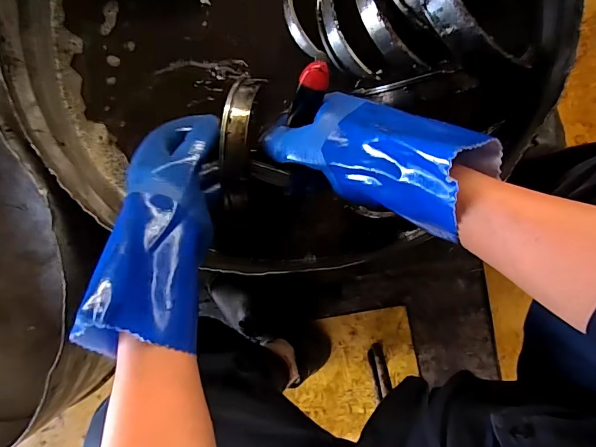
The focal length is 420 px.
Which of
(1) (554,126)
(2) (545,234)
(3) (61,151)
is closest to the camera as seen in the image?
(2) (545,234)

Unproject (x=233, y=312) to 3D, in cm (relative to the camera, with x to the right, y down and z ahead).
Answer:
(-11.7, 16.8, 80.9)

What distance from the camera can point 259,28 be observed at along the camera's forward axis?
0.496 meters

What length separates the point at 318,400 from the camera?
0.870 metres

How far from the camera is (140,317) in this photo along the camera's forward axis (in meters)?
0.332

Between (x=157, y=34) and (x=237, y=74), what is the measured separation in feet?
0.356

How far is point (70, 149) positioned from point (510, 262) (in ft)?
1.618

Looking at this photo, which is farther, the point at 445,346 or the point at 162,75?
the point at 445,346

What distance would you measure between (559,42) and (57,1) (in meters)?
0.579

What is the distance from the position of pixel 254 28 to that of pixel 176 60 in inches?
4.08

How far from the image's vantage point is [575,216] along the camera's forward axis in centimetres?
25.1

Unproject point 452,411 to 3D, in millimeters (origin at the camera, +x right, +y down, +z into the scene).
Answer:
(127, 154, 334)

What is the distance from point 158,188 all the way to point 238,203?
0.114 metres

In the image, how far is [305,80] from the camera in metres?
0.341

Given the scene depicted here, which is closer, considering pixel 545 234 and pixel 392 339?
pixel 545 234

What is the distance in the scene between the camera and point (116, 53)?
531mm

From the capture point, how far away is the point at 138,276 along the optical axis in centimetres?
34.1

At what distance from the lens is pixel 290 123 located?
0.387m

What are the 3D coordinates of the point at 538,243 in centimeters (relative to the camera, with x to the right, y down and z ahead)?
(15.7, 1.3, 25.8)

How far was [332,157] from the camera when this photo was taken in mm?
335

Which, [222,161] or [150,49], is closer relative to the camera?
[222,161]

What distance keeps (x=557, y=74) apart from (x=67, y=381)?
2.139 ft

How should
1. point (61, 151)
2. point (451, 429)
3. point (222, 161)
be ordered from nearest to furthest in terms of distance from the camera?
point (451, 429), point (222, 161), point (61, 151)
